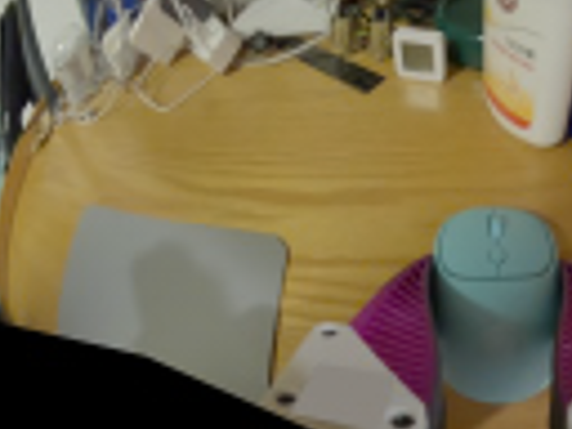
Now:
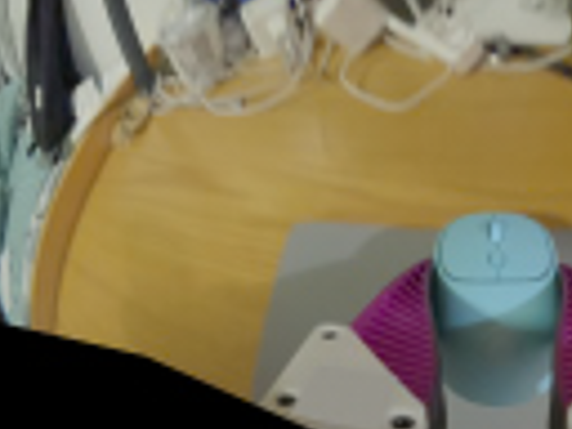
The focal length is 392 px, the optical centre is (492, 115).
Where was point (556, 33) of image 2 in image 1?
[319, 19]
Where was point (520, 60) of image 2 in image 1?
[280, 52]
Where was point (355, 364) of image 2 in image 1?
on the gripper
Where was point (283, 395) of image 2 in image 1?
on the gripper
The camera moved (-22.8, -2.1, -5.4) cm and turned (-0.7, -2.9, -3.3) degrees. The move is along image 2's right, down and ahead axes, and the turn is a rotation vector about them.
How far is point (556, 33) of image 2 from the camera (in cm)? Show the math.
Same point in image 1: (319, 19)
Lens distortion: too large to triangulate
Depth by eye: about 43.6 cm
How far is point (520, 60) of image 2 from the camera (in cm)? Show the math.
Same point in image 1: (280, 52)
Lens distortion: too large to triangulate
Depth by eye: about 42.1 cm
